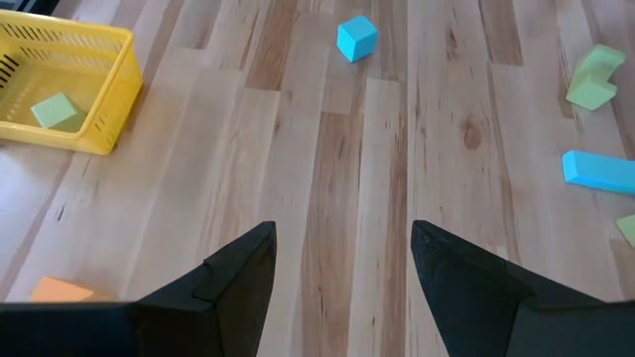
1. If every pixel's x is replaced by image width minus x, does the cube at pixel column 61, row 117 then sit to the left or right of the block at pixel column 355, row 31?
right
2. Suppose the block at pixel column 355, row 31 gets packed so it sits right over the cube at pixel column 61, row 117. In the photo, does the block at pixel column 355, row 31 move right or left?
left
